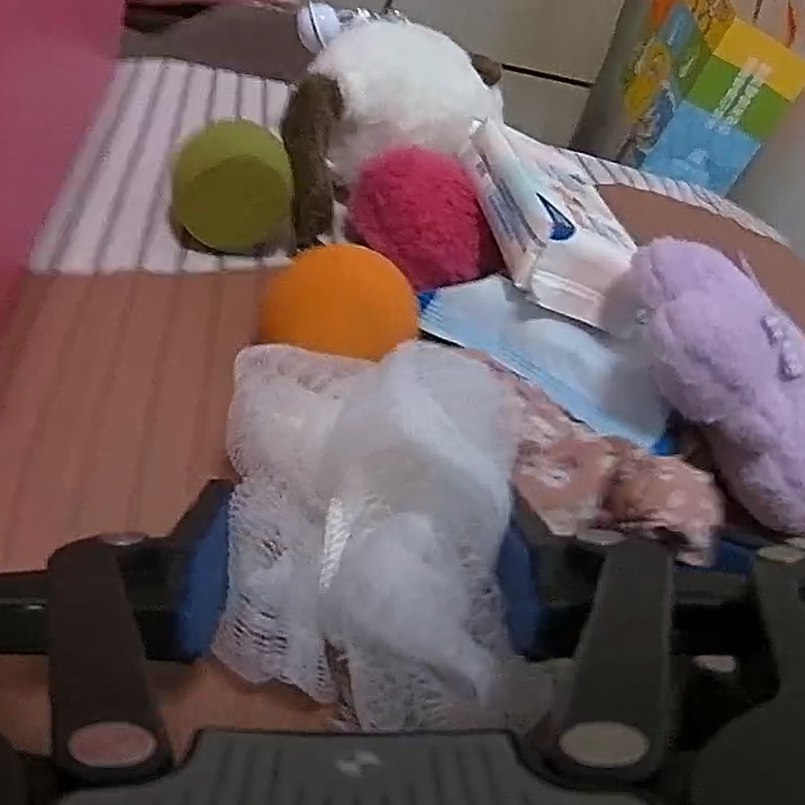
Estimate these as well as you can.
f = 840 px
If the gripper fingers can only open to 20 millimeters, is the green roll narrow enough to fit between them? Return a boolean. false
Compared with the green roll, is the red pompom on the right or the left in the picture? right
To get the purple plush over to the green roll, would it have to go right or left in the image? left
Is the red pompom down or up from the purple plush as it appears in the image? up
